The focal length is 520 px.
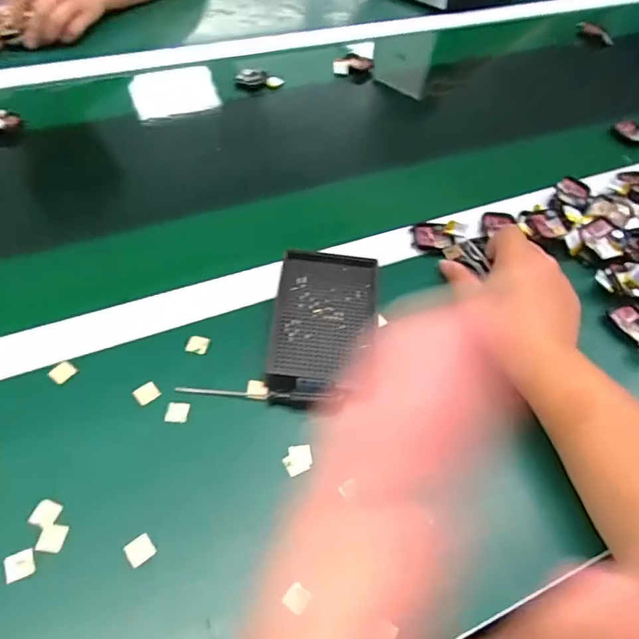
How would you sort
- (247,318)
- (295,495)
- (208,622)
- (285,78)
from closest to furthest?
(208,622)
(295,495)
(247,318)
(285,78)

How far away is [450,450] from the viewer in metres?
0.400

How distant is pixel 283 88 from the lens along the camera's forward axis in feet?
2.400

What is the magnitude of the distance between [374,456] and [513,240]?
227mm

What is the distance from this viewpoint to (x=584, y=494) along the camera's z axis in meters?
0.372

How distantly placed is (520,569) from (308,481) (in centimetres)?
16.1

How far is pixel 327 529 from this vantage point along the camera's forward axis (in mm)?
366

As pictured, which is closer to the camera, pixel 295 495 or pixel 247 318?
pixel 295 495

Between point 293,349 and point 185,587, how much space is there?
0.189 meters

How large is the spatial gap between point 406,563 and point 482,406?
0.133m

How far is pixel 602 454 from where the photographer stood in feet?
1.189

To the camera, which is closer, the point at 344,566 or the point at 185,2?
the point at 344,566

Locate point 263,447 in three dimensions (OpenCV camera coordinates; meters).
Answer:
(-0.042, 0.097, 0.393)

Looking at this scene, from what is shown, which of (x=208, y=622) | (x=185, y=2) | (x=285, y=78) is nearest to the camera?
(x=208, y=622)

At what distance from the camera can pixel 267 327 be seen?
44.7 cm

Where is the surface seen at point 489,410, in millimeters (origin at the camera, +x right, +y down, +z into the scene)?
(135, 72, 412)

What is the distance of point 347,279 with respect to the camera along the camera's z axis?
484 mm

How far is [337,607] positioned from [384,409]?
0.471 ft

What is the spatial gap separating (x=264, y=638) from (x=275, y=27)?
839mm

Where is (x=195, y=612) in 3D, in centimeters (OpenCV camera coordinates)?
(-7.8, 18.4, 32.7)

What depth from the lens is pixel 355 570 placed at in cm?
35.3

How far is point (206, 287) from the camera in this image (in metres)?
0.474
